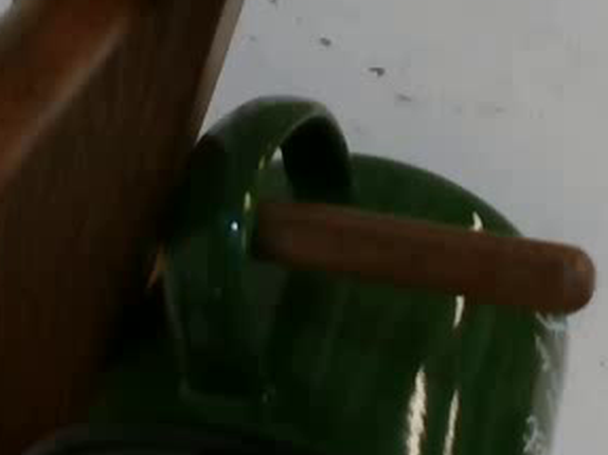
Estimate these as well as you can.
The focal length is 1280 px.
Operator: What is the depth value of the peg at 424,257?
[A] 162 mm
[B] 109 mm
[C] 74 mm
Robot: A
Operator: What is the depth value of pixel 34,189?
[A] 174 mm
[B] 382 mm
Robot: A
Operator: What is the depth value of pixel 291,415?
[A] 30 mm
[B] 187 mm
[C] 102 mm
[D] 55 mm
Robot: B
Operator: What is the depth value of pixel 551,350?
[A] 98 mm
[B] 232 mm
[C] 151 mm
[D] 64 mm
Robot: B
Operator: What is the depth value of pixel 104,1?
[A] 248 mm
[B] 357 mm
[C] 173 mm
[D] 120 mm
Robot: D
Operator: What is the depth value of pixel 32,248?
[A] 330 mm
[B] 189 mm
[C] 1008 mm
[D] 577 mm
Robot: B
